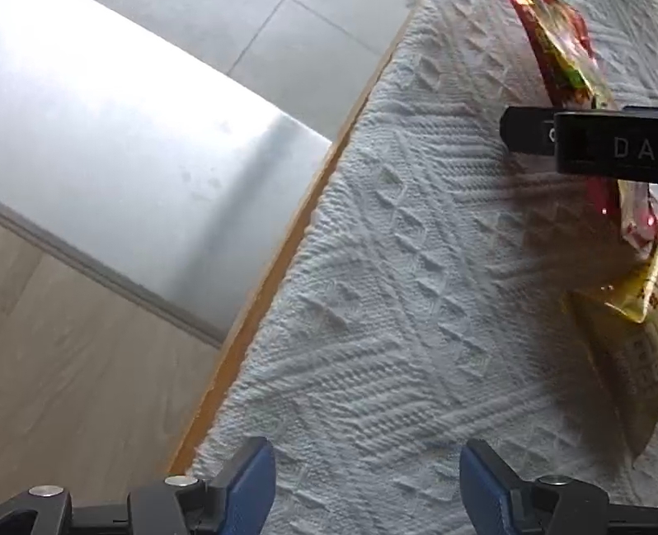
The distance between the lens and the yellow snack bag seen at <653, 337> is twenty-two centimetres.
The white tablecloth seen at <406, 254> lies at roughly twenty-one centimetres from the camera.
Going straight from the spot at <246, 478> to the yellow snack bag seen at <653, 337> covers seventeen centimetres.
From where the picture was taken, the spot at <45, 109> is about sixty-nine centimetres away.
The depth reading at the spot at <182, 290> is seventy-one centimetres.
